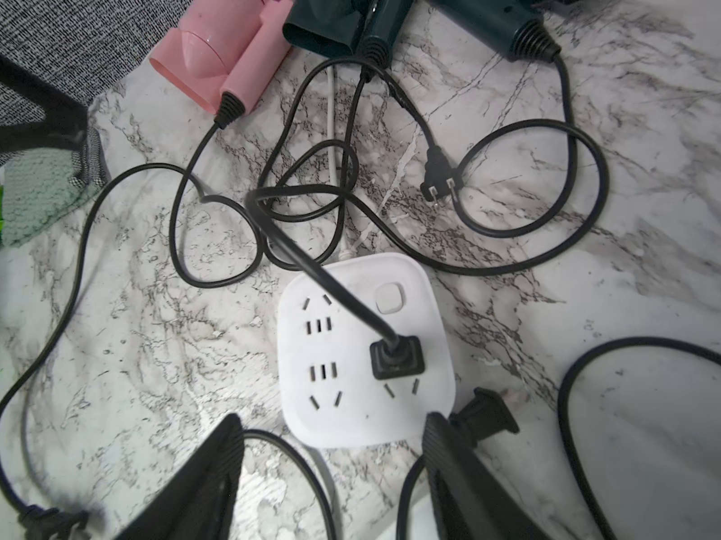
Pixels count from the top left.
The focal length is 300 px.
**Question:** Distance of point x=613, y=132 relative to point x=38, y=269 in mm? Digits only.
**Answer:** 520

**Question:** Estimate the camera's range to point x=228, y=474. Use mm. Digits only.
**Answer:** 83

**Question:** between point x=38, y=269 and point x=162, y=109 which is further from camera
**Answer:** point x=162, y=109

**Question:** i need the depth for point x=582, y=51
Use mm. Digits only.
**Answer:** 256

**Question:** depth of point x=613, y=132
Use mm. Digits only.
**Answer:** 227

**Question:** Check whether the distance from the camera to point x=249, y=22 exceeds 180 millimetres. Reply YES or NO.
**Answer:** YES.

